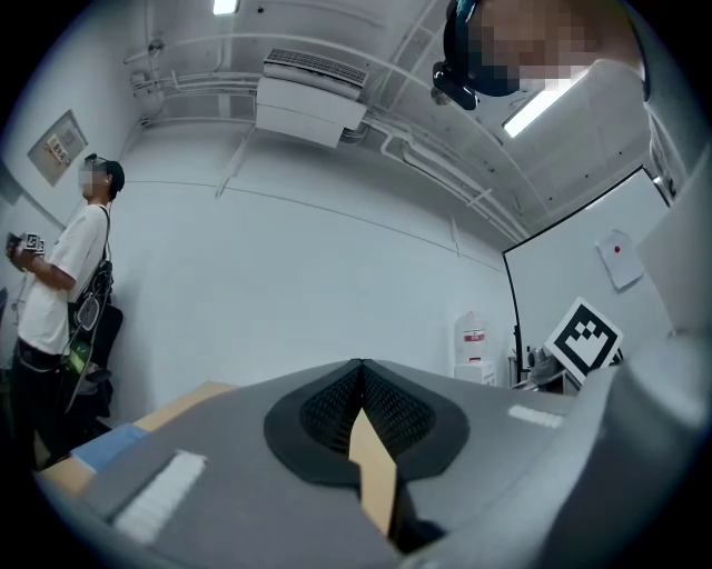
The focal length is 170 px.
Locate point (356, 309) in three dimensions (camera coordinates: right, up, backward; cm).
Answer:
(-0.1, -18.9, -113.2)

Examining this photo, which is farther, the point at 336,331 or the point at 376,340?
the point at 376,340

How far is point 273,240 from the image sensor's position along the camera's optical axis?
1.038 meters

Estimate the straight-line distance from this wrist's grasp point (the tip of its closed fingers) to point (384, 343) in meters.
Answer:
1.115

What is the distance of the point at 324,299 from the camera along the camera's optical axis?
1.066 metres

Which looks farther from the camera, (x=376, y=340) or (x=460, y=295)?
(x=460, y=295)

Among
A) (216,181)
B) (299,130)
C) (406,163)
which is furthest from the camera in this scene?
(406,163)

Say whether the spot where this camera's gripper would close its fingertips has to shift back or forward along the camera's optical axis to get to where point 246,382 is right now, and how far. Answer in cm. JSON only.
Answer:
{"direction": "forward", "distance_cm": 64.3}

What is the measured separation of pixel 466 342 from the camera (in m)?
1.289

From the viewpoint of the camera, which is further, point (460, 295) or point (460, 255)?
point (460, 255)

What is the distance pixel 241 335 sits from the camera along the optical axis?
818mm

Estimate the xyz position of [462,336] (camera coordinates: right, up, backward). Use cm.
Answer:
(95.9, -49.5, -134.0)

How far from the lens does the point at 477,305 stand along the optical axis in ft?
5.640

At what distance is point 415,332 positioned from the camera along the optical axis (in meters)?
1.267

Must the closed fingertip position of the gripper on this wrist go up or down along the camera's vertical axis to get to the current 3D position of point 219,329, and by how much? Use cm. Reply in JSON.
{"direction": "down", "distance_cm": 21.6}

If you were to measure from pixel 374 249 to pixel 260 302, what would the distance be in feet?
3.000

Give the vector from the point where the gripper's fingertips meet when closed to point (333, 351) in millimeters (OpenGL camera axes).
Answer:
(-155, -384, -886)

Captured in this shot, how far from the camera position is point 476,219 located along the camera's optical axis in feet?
7.819

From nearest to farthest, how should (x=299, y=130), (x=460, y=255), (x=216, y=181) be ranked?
(x=216, y=181), (x=299, y=130), (x=460, y=255)

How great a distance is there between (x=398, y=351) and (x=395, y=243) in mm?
901

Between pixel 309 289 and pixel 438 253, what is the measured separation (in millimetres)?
1364

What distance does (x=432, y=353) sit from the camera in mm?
1274

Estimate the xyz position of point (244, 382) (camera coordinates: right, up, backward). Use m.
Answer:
(-0.625, -0.563, -0.747)

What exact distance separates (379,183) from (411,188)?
0.470 meters

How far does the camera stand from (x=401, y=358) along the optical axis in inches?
45.50

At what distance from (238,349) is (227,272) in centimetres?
45.9

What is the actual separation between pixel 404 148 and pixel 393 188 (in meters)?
0.450
